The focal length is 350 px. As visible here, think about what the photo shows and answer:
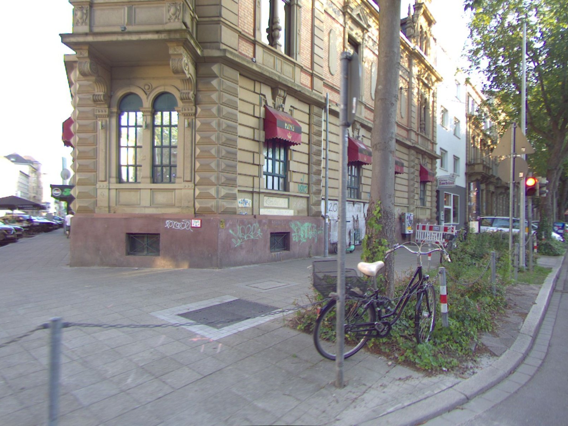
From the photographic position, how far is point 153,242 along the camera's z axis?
29.1 ft

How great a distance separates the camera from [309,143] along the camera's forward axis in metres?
11.6

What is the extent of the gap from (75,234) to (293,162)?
250 inches

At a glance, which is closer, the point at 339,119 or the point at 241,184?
the point at 339,119

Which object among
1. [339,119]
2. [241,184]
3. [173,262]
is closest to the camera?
[339,119]

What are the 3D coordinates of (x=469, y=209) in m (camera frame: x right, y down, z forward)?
(7.05, -0.13, 13.31)

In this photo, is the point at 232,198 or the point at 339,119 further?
the point at 232,198

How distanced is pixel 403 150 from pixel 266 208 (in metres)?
11.3

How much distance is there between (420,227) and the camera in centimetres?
1818

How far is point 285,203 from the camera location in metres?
10.9

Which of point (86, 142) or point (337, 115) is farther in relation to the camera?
point (86, 142)

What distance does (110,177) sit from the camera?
8865 millimetres

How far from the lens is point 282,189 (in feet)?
34.3

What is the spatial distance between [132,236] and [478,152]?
110 feet

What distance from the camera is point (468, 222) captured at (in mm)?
13315

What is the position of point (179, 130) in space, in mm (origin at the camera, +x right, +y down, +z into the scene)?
(-2616, -1972, 8706)

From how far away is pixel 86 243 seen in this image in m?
8.79

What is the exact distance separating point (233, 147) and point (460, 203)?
80.8 ft

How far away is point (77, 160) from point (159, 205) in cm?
236

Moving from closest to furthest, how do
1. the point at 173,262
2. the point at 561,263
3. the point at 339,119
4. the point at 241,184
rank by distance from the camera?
the point at 339,119
the point at 173,262
the point at 241,184
the point at 561,263

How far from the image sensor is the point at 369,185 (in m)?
4.68

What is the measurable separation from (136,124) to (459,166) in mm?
25905

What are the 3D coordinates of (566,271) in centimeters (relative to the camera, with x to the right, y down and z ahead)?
(874, 175, 1079)
